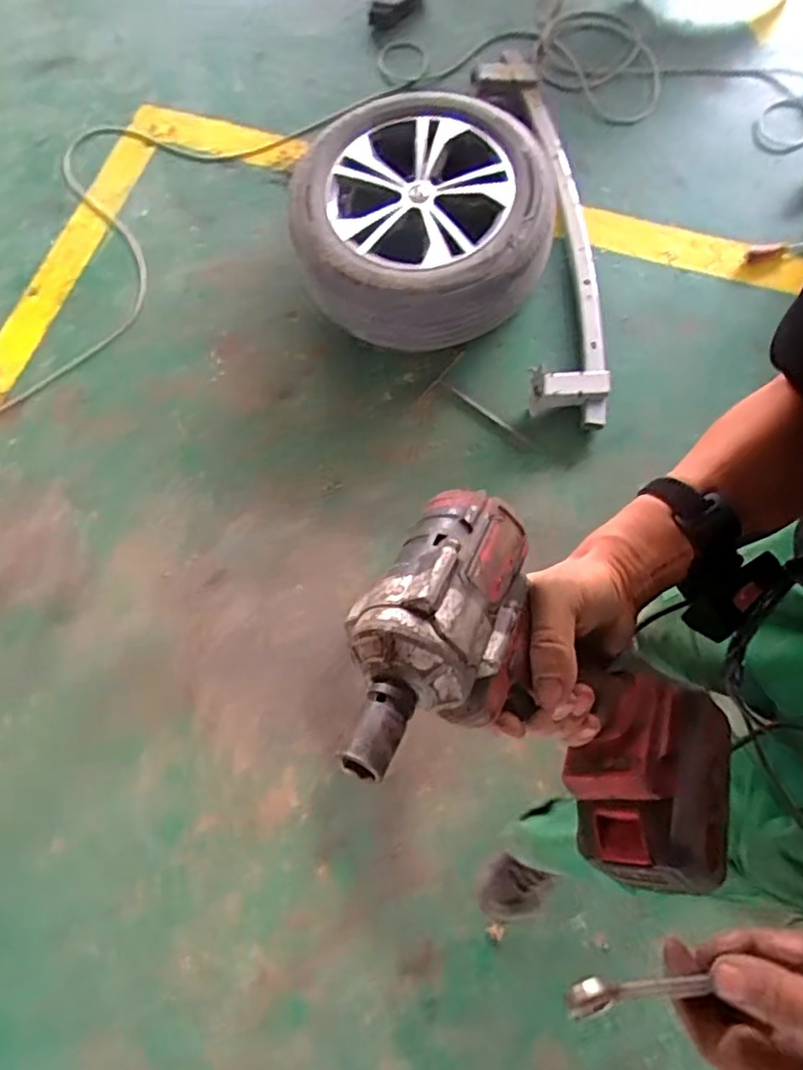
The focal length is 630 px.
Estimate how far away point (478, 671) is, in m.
0.32
